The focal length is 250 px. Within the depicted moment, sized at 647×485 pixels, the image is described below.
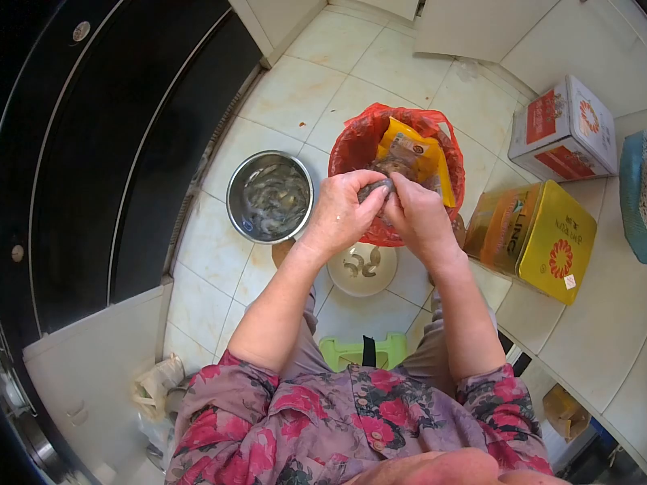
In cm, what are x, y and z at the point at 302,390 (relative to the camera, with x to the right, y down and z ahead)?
(-3.2, 18.9, 27.9)

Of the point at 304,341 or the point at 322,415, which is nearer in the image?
the point at 322,415

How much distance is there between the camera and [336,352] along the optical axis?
28.91 inches

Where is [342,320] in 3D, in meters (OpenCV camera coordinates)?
(0.058, 0.258, 0.790)

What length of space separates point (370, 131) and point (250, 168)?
45.1cm

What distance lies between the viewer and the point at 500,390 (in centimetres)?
21.9

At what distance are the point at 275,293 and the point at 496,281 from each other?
813 mm

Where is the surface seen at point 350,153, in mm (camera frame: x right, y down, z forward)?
(55, -193, 511)

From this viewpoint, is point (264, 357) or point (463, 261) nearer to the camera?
point (463, 261)

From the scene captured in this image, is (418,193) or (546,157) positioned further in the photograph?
(546,157)

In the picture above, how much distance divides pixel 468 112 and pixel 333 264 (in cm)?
74.4

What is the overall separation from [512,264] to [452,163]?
10.05 inches

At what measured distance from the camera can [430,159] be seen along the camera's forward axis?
485 mm

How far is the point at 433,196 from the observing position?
0.265 metres

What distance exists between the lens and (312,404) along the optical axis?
0.831 feet

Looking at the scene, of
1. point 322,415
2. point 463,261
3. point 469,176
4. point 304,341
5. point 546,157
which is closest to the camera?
point 322,415

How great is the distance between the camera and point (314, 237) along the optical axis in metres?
0.275

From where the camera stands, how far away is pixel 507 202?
1.690ft

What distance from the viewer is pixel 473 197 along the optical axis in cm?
71.8

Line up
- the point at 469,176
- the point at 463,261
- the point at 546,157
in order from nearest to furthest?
the point at 463,261
the point at 546,157
the point at 469,176

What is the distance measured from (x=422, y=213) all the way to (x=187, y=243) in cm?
89.8

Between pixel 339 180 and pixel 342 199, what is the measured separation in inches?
0.89

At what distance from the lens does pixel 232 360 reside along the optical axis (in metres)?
0.290
